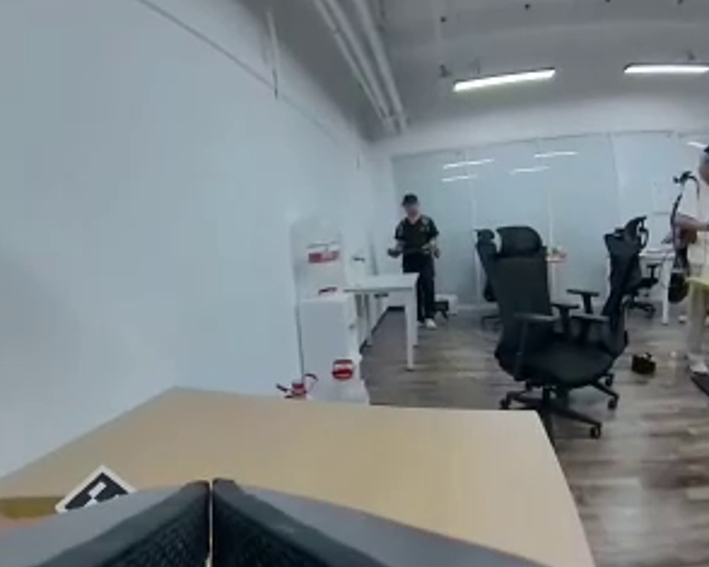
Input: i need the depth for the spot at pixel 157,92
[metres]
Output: 1.005 metres
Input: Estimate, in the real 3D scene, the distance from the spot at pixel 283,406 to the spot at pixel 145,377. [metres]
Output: 0.413 metres
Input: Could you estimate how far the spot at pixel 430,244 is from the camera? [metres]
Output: 4.502 metres
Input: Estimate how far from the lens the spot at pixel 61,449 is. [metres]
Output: 0.586 metres
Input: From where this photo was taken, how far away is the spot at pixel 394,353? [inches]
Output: 145.3 inches
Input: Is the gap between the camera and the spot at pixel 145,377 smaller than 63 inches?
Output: yes
